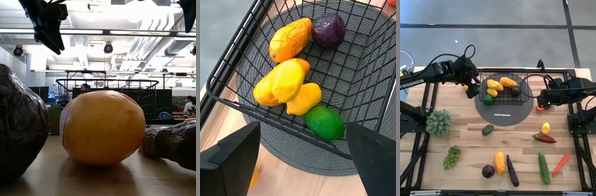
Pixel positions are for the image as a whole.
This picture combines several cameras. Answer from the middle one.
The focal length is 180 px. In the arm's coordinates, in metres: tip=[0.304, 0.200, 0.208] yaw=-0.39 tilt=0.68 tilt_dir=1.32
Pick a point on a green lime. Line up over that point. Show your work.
Green lime: pixel (325, 122)
Going straight down, the gripper lands at: (310, 144)
Gap right in the picture ~ 0.024 m
Gap up in the picture ~ 0.037 m
Picture right, in the arm's axes = (cos(yaw), sin(yaw)) = (cos(-0.39), sin(-0.39)) = (0.925, -0.380)
Picture up, in the arm's axes = (-sin(yaw), cos(yaw)) = (0.380, 0.925)
Move = gap right * picture right + gap up * picture up = 0.024 * (0.925, -0.380) + 0.037 * (0.380, 0.925) = (0.036, 0.025) m
New position = tip + move = (0.304, 0.200) + (0.036, 0.025) = (0.340, 0.225) m
Length of the move = sqrt(0.036**2 + 0.025**2) = 0.044 m
Lined up to begin with (within 0.02 m)? 0.044 >= 0.02, so no
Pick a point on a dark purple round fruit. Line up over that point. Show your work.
Dark purple round fruit: pixel (328, 30)
Going straight down, the gripper lands at: (310, 144)
Gap right in the picture ~ 0.039 m
Gap up in the picture ~ 0.205 m
Picture right, in the arm's axes = (cos(yaw), sin(yaw)) = (cos(-0.39), sin(-0.39)) = (0.925, -0.380)
Picture up, in the arm's axes = (-sin(yaw), cos(yaw)) = (0.380, 0.925)
Move = gap right * picture right + gap up * picture up = 0.039 * (0.925, -0.380) + 0.205 * (0.380, 0.925) = (0.114, 0.175) m
New position = tip + move = (0.304, 0.200) + (0.114, 0.175) = (0.418, 0.375) m
Length of the move = sqrt(0.114**2 + 0.175**2) = 0.209 m
Lined up to begin with (within 0.02 m)? 0.209 >= 0.02, so no
